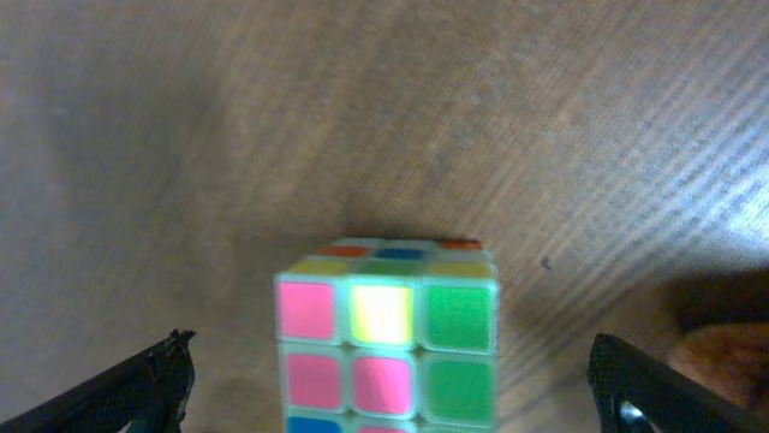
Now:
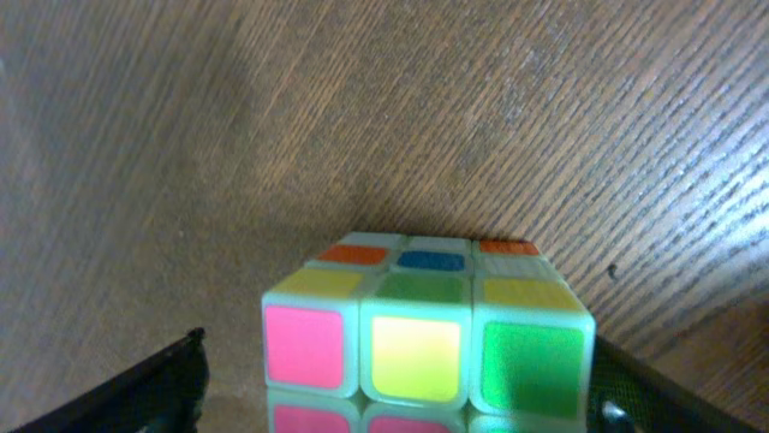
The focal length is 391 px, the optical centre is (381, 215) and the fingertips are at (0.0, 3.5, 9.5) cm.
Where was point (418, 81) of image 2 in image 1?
[393, 120]
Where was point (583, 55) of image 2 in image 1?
[515, 100]
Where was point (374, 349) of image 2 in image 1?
[355, 309]
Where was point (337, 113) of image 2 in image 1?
[331, 146]
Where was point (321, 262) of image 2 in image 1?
[319, 256]
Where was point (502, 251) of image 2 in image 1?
[458, 248]
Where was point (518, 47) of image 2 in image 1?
[467, 94]
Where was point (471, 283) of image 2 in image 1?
[424, 265]
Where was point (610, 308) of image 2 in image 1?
[547, 292]
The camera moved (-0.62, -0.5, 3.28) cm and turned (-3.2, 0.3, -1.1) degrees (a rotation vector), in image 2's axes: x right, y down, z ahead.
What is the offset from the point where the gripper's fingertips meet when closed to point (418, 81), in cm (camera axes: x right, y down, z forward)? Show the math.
Same point in image 1: (393, 120)
Lens distortion: small
Corrected for the turn = (393, 120) rotated by (3.2, -0.3, 1.1) degrees = (393, 97)
Shift in x = 393 − 418 = -25 px
Pixels from centre = 393 − 381 = 12 px
Depth = (focal length × move right − pixels from centre × move ahead) ÷ shift = (391 × (-0.62) − 12 × 3.28) ÷ (-25) = (-242.42 − 39.36) ÷ (-25) = -281.78 ÷ (-25) = 11.3 cm
Right of the camera = (x − centre x) × depth ÷ focal length = (418 − 381) × 11.3 ÷ 391 = 1.1 cm
Down from the camera = (y − centre y) × depth ÷ focal length = (81 − 215) × 11.3 ÷ 391 = -3.9 cm
From the fingertips = (right, down, depth) − fingertips = (1.1, -3.9, 11.3) − (0.0, 3.5, 9.5) = (1.1, -7.4, 1.8) cm
Between the fingers? no
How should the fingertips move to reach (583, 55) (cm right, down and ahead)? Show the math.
Same point in image 1: (515, 100)
Lens distortion: small
Corrected for the turn = (515, 100) rotated by (3.2, -0.3, 1.1) degrees = (518, 79)
Shift in x = 518 − 583 = -65 px
Pixels from centre = 518 − 381 = 137 px
Depth = (focal length × move right − pixels from centre × move ahead) ÷ shift = (391 × (-0.62) − 137 × 3.28) ÷ (-65) = (-242.42 − 449.36) ÷ (-65) = -691.78 ÷ (-65) = 10.6 cm
Right of the camera = (x − centre x) × depth ÷ focal length = (583 − 381) × 10.6 ÷ 391 = 5.5 cm
Down from the camera = (y − centre y) × depth ÷ focal length = (55 − 215) × 10.6 ÷ 391 = -4.3 cm
From the fingertips = (right, down, depth) − fingertips = (5.5, -4.3, 10.6) − (0.0, 3.5, 9.5) = (5.5, -7.8, 1.1) cm
Between the fingers? no
